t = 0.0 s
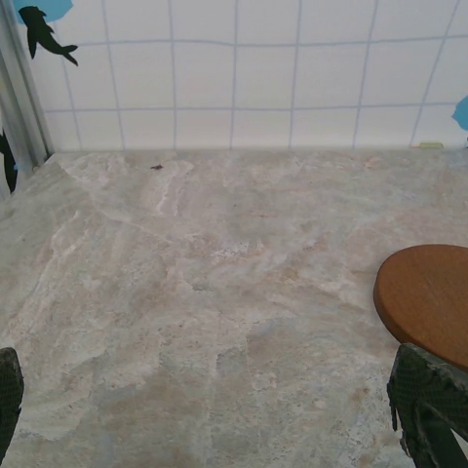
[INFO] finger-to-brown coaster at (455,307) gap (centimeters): 20.5
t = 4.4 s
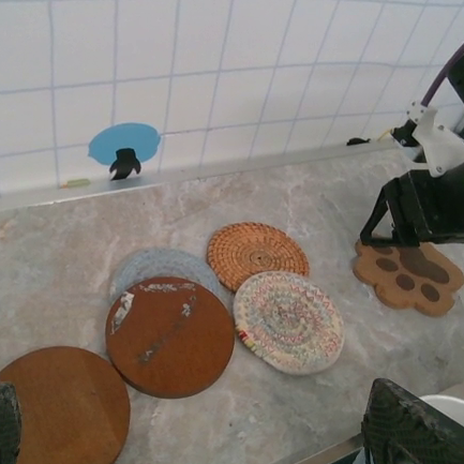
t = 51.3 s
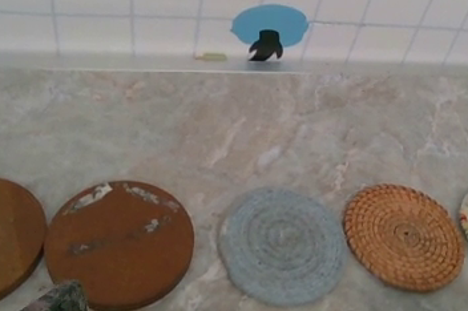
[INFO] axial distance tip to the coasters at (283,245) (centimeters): 26.0
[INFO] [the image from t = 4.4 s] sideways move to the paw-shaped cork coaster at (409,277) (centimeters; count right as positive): 23.7
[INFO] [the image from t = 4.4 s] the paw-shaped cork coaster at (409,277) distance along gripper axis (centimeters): 32.0
